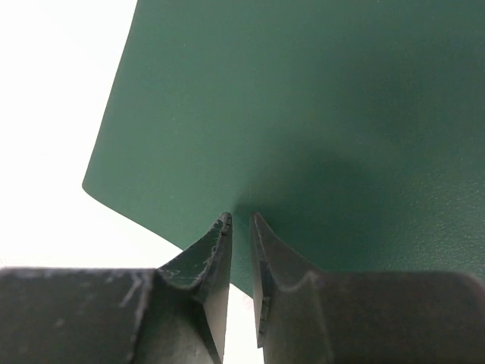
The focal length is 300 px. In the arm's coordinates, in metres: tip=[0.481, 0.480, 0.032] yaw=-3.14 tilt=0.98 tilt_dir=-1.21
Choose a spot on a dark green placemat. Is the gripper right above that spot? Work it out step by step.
Dark green placemat: at (327, 117)
Going straight down, the gripper lands at: (241, 218)
Offset right in the image ~ 0.043 m
Offset up in the image ~ 0.048 m
Image right, in the arm's axes = (cos(yaw), sin(yaw)) = (cos(-3.14), sin(-3.14)) = (-1.000, -0.002)
Image up, in the arm's axes = (-sin(yaw), cos(yaw)) = (0.002, -1.000)
Move = offset right * image right + offset up * image up = 0.043 * (-1.000, -0.002) + 0.048 * (0.002, -1.000) = (-0.043, -0.048) m
New position = tip + move = (0.481, 0.480) + (-0.043, -0.048) = (0.438, 0.432) m
Distance to move = sqrt((-0.043)**2 + (-0.048)**2) = 0.064 m
Lined up (within 0.02 m)? 0.064 >= 0.02, so no
